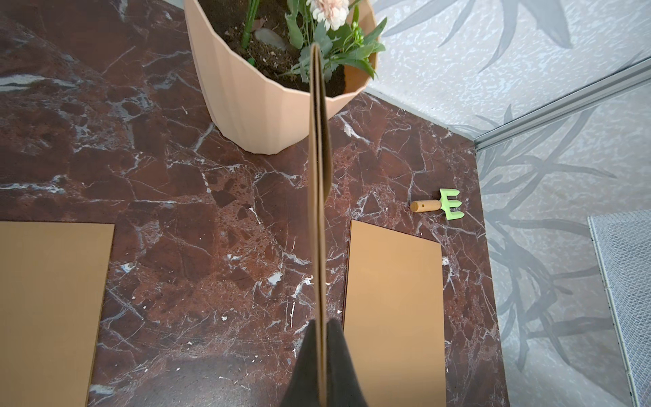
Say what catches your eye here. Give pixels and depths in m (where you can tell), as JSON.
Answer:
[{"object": "flower pot", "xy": [246, 105], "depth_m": 0.222}, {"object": "file bag", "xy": [319, 177]}]

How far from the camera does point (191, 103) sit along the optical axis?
1.077ft

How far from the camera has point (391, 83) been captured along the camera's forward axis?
1.740ft

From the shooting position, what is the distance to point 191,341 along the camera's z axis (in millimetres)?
272

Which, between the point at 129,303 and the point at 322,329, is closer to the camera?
the point at 322,329

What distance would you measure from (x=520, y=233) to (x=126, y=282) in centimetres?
82.2

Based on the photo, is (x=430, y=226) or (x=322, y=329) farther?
(x=430, y=226)

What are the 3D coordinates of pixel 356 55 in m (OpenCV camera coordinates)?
(0.034, -0.144, 0.238)

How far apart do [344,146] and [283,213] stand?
0.178m

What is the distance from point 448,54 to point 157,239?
23.02 inches

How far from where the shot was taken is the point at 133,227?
26.9 centimetres

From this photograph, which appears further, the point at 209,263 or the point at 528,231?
the point at 528,231

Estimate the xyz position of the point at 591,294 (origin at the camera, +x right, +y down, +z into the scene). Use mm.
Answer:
(565, 182, 480)

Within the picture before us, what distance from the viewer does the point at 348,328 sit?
367mm

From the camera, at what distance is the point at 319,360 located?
2.76 inches

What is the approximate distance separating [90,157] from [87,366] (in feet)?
0.686

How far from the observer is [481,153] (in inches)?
28.63

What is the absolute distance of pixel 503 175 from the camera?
66.2 cm
